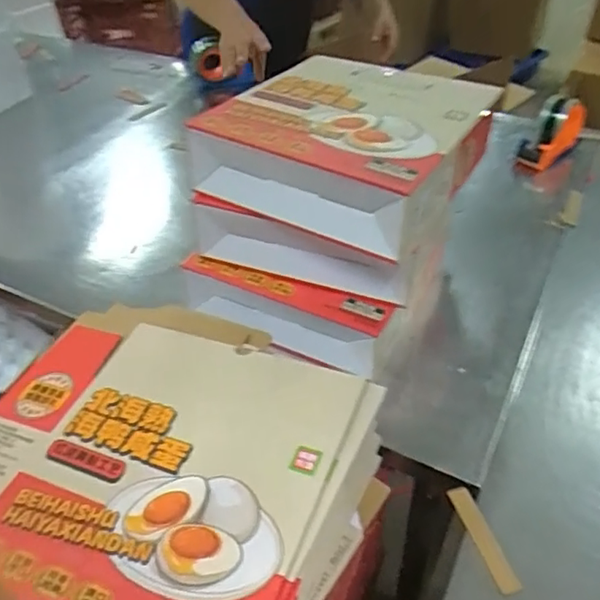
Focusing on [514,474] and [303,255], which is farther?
[303,255]

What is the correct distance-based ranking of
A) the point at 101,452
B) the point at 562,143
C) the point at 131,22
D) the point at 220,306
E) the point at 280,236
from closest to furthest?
the point at 101,452, the point at 280,236, the point at 220,306, the point at 562,143, the point at 131,22

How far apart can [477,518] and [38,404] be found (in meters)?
0.465

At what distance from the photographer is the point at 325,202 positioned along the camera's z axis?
629 mm

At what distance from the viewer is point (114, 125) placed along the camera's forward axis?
1357 mm

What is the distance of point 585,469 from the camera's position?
24.43 inches

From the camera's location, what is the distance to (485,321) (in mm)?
768

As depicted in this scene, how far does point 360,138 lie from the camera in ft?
2.122

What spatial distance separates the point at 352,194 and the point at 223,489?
318 millimetres

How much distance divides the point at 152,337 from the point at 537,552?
17.88 inches

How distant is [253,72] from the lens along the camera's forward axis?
1126mm

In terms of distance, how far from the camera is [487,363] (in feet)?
2.384

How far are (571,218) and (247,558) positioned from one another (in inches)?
30.79

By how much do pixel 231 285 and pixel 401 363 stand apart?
24.4cm

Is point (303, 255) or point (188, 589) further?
point (303, 255)

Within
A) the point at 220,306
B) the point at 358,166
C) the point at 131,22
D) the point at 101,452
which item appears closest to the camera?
the point at 101,452

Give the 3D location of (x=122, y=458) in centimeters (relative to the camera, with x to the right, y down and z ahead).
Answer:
(-16.7, 14.9, 54.5)

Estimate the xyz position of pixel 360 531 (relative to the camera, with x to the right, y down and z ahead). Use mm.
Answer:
(61, 234, 584)

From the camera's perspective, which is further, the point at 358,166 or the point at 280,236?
the point at 280,236

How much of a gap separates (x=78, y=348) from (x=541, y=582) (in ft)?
1.756

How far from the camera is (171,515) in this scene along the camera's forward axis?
49.9 cm

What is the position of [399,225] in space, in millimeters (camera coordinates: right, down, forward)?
(106, -79, 614)

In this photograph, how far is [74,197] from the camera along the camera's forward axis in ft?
3.589
